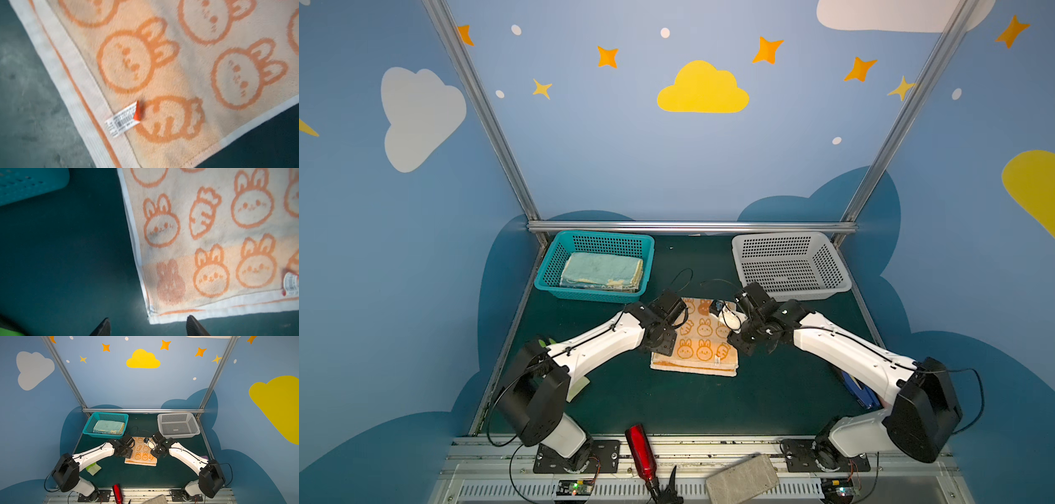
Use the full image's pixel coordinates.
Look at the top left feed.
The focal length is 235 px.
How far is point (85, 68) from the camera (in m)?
0.19
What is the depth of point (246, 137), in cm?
20.6
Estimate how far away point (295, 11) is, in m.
0.20
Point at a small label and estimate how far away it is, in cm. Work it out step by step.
Location: (123, 122)
Endpoints: (108, 131), (141, 110)
Apparent size = √((141 - 108)² + (131 - 110)²) = 39 px
Real size ≈ 3.2 cm
Depth = focal length · real size / apparent size = 235 · 3.2 / 39 = 19.3 cm
